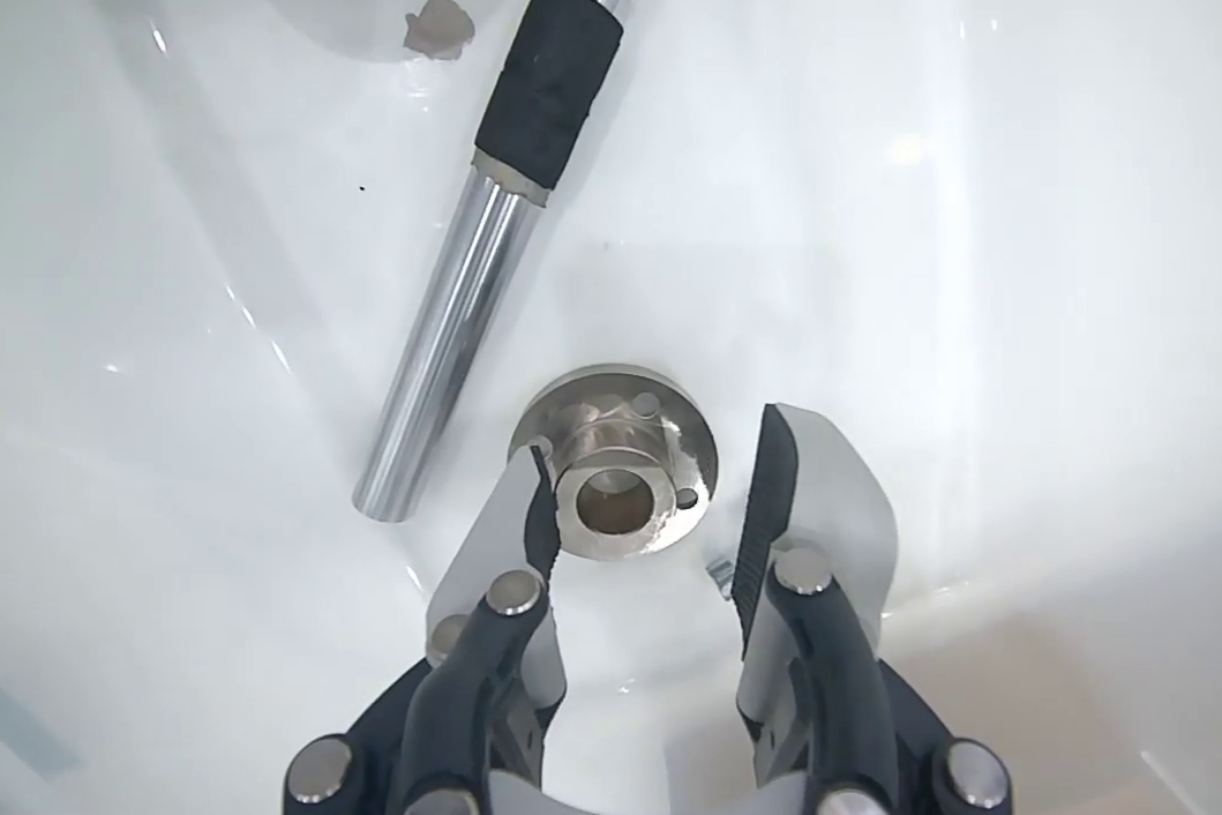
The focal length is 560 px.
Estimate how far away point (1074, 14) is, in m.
0.124
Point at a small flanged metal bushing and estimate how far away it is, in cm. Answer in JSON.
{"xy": [614, 488], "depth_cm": 14.3}
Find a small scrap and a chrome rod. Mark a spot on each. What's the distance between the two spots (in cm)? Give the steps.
Small scrap: pixel (441, 28), depth: about 11.5 cm
Chrome rod: pixel (490, 196), depth: about 11.8 cm
Offset across the image: about 3.8 cm
Depth offset = 11.8 - 11.5 = 0.3 cm
Total distance = sqrt(offset across the image^2 + depth offset^2) = sqrt(3.8^2 + 0.3^2) = 3.8 cm
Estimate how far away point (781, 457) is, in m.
0.107
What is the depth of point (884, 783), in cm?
6.1
